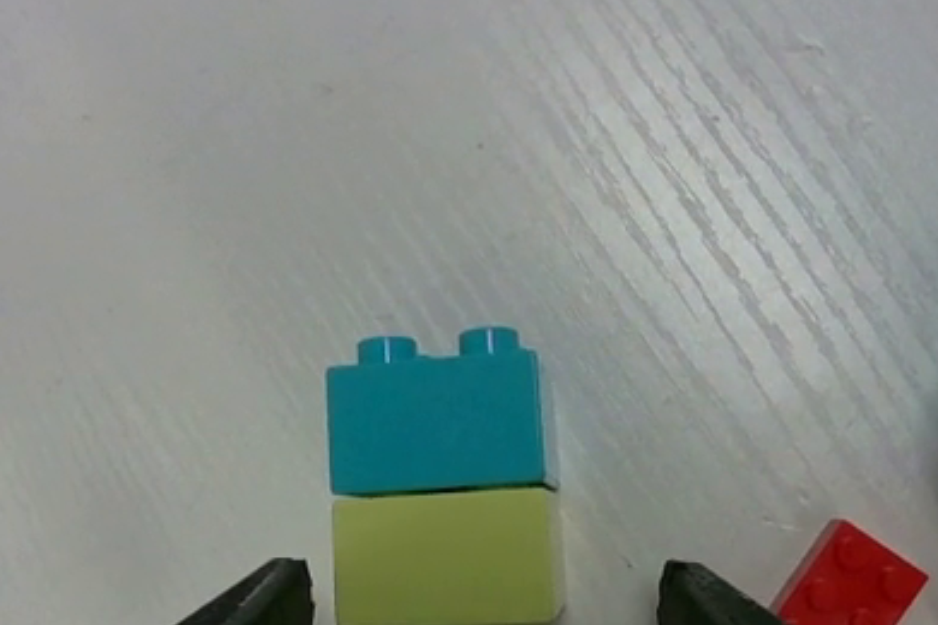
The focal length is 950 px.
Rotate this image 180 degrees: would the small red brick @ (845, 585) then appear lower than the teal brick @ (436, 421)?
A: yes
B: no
B: no
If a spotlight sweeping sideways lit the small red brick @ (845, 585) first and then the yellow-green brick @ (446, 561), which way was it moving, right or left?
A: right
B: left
B: left
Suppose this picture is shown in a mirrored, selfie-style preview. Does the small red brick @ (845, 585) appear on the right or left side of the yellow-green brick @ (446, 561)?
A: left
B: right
A: left
